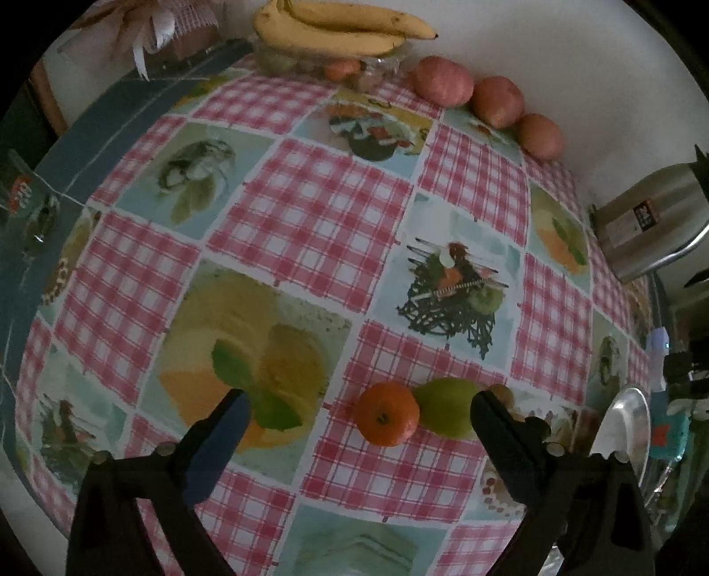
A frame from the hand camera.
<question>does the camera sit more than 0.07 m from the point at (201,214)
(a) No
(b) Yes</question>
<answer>b</answer>
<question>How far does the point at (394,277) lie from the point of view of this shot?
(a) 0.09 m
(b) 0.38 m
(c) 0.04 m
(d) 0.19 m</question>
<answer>d</answer>
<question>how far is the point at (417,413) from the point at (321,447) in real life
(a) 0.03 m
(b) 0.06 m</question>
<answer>b</answer>
